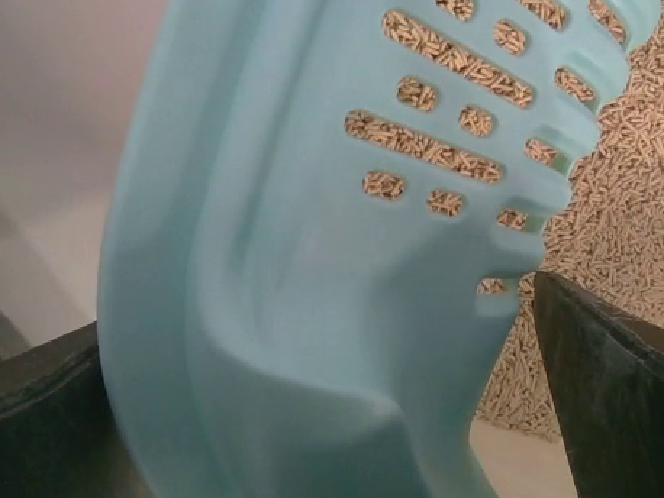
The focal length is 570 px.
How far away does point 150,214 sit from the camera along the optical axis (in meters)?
0.085

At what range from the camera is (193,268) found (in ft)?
0.295

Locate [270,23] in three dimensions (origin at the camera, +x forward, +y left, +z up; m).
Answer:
(0.084, 0.009, 0.034)

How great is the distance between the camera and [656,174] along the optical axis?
22.9cm

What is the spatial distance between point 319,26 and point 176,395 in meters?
0.064

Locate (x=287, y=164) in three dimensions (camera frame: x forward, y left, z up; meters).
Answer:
(0.093, 0.007, 0.014)

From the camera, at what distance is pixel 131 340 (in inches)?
3.47

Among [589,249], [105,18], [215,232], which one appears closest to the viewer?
[215,232]

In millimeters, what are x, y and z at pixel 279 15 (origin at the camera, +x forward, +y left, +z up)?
(84, 8, 35)

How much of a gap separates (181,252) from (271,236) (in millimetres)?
15

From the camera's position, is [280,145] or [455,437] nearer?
[280,145]

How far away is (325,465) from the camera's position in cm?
10.6

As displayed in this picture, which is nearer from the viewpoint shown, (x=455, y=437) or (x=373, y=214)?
(x=373, y=214)

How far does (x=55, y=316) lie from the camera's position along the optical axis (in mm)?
177

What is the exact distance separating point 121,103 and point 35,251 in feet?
0.163

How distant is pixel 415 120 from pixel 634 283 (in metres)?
0.193

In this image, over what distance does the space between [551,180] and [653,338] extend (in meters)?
0.041

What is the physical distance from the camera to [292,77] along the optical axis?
0.291 ft

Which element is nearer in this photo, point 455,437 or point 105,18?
point 455,437

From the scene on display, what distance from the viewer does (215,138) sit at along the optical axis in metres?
0.086

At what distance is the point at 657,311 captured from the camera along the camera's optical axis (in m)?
0.259

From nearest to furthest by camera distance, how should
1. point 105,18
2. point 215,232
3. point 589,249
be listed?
1. point 215,232
2. point 105,18
3. point 589,249

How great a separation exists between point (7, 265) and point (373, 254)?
118mm
